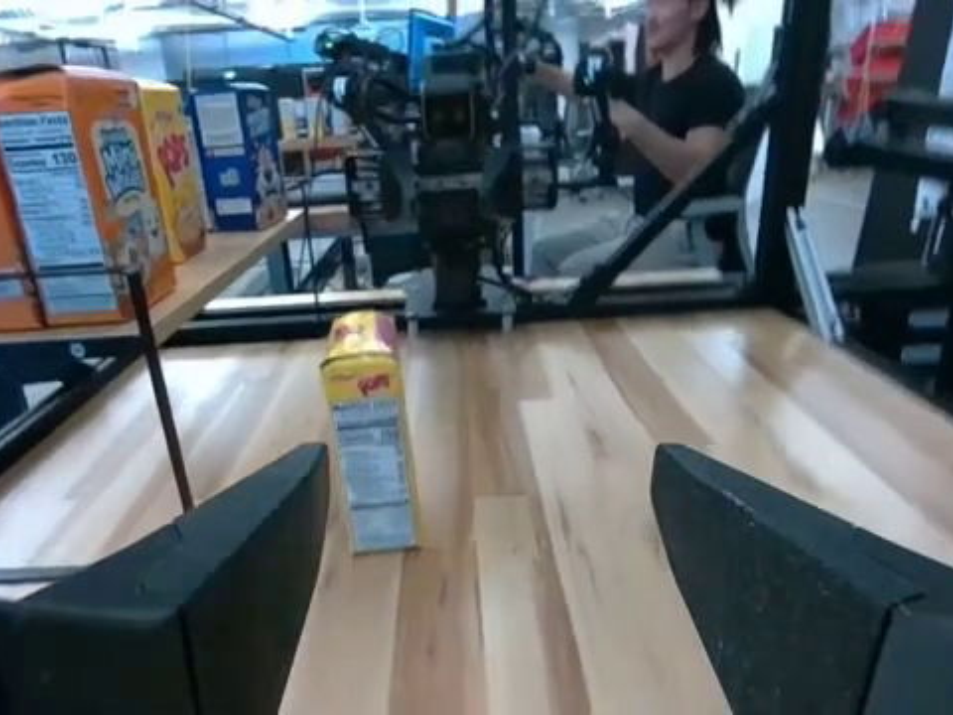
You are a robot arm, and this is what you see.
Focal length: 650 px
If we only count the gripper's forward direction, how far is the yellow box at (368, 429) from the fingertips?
0.217 meters
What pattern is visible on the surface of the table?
Wood grain in light and dark strips
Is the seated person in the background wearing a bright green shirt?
No, the shirt is black.
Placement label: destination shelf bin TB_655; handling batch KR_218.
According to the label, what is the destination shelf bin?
TB_655
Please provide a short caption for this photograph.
Robot gripper facing a cereal box on a table
